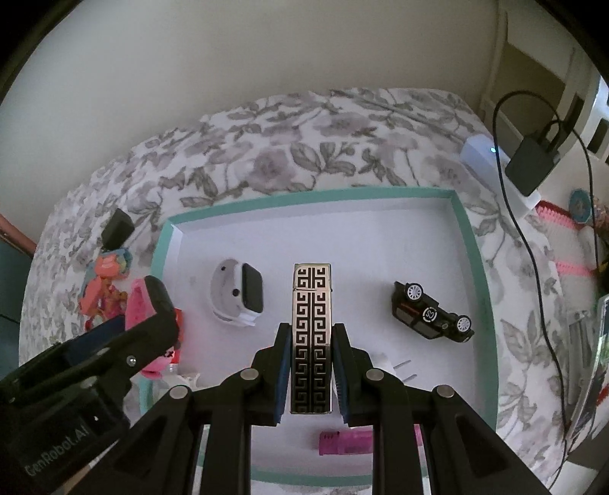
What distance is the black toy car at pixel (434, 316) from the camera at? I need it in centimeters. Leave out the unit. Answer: 14.2
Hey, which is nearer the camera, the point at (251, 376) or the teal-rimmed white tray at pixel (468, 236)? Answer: point at (251, 376)
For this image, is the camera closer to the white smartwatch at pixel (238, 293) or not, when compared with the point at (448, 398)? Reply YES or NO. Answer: NO.
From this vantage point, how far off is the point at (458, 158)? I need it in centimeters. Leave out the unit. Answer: 22.9
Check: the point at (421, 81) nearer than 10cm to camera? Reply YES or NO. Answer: NO.
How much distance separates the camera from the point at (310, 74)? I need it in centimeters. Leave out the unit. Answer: 32.6
